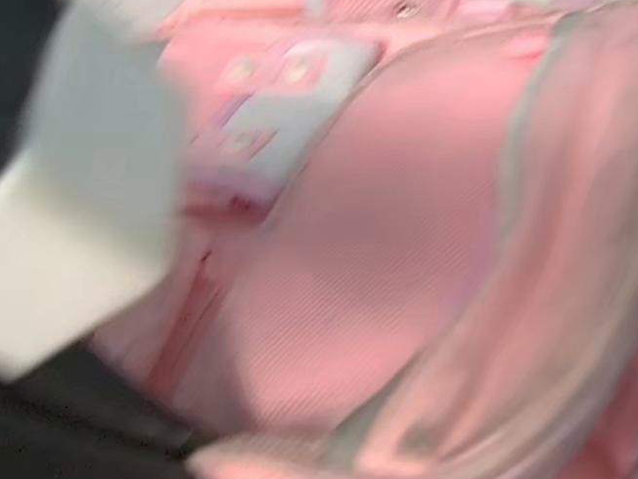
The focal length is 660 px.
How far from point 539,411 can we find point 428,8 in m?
0.27

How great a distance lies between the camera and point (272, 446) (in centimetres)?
14.3

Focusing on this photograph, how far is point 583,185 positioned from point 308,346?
0.285 feet

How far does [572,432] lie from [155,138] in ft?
0.26

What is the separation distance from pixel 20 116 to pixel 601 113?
0.15 m

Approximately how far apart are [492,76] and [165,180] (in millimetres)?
193

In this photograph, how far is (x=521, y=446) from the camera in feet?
0.36

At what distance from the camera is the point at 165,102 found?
0.08 m

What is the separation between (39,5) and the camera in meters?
0.07

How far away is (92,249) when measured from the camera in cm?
6.7

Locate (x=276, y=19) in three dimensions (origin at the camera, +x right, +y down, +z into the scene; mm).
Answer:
(-21, -110, 349)

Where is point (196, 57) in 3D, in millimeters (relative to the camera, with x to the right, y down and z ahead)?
(-63, -89, 345)

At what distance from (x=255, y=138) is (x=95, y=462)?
170 mm

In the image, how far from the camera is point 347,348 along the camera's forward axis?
18.6 centimetres

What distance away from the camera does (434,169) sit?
0.22 meters

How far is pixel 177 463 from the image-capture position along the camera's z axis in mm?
155

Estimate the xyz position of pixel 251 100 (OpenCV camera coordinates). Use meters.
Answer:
(-0.030, -0.060, 0.307)

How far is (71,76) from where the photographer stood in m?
0.07
